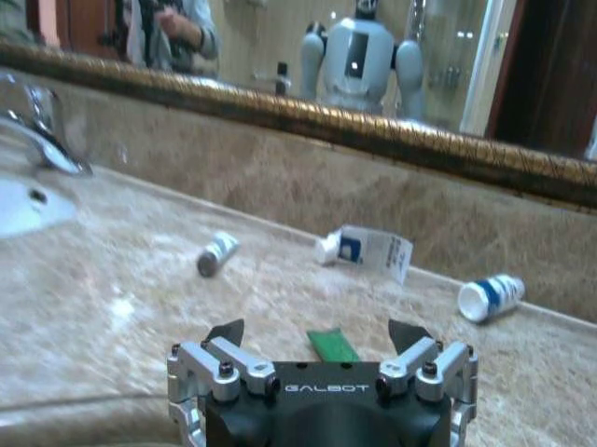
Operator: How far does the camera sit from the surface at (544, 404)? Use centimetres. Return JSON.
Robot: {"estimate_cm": 28.7}
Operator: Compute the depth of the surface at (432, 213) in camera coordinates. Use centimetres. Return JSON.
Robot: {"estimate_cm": 50.8}
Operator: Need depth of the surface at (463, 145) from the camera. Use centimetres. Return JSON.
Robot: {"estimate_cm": 46.8}
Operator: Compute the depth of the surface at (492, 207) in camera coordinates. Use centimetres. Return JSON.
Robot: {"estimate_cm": 48.1}
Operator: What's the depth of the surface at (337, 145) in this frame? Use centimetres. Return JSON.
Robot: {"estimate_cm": 53.6}
